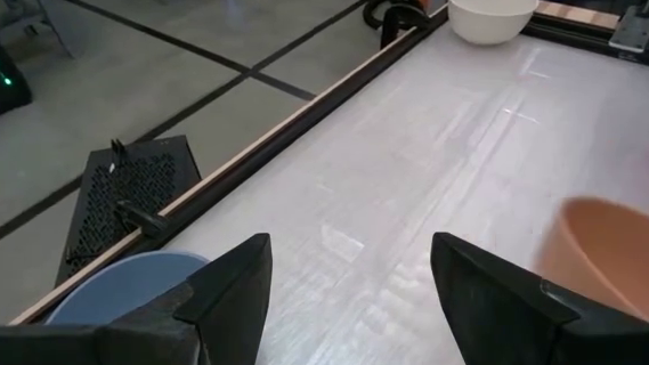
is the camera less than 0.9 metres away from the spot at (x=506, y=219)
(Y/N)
Y

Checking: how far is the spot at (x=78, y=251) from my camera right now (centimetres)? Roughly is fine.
71 centimetres

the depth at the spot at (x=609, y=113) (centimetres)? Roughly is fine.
54 centimetres

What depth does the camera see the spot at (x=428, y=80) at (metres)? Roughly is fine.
0.61 metres

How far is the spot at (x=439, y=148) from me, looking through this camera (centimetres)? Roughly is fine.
50 centimetres

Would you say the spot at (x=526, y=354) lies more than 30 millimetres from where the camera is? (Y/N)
Y

